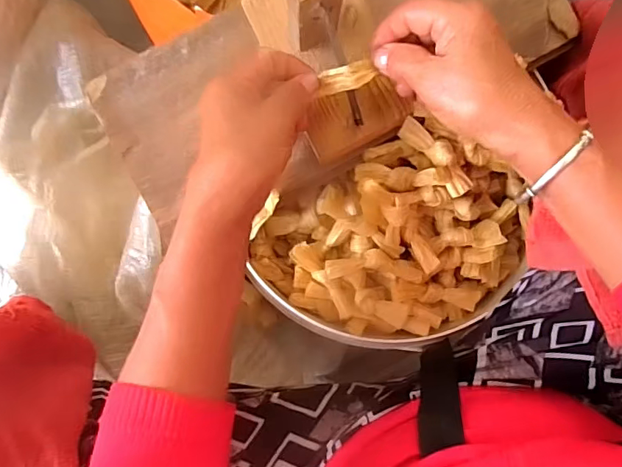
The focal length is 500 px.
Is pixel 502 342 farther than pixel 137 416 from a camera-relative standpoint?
Yes

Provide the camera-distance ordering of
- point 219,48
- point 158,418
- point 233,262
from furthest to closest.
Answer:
point 219,48 → point 233,262 → point 158,418

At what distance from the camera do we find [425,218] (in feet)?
1.446

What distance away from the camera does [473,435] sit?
0.322 metres

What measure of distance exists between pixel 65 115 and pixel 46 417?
1.311ft

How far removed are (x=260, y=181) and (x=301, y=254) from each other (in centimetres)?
12.6

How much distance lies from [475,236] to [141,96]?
30.3 centimetres

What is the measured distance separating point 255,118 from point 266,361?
34.5cm

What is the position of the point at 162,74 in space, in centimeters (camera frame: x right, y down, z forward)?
(-12.2, -13.1, 43.6)

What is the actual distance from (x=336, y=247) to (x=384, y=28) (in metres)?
0.191

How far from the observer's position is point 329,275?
42.4cm

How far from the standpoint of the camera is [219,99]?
327 mm

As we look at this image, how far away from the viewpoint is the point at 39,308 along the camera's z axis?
399mm

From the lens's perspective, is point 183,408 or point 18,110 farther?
point 18,110

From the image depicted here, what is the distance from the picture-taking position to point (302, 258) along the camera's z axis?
435mm

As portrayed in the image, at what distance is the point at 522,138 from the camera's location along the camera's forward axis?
29.9 centimetres

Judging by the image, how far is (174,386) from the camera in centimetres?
29.9

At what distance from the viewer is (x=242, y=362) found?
571mm

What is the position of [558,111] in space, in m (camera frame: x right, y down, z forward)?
(0.151, -0.074, 0.296)

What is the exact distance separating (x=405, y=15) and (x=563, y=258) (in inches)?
8.22

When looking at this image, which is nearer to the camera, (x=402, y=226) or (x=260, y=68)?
(x=260, y=68)

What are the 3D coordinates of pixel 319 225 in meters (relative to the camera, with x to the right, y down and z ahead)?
(0.009, -0.007, 0.449)

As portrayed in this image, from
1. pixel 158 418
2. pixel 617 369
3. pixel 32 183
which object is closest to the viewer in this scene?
pixel 158 418
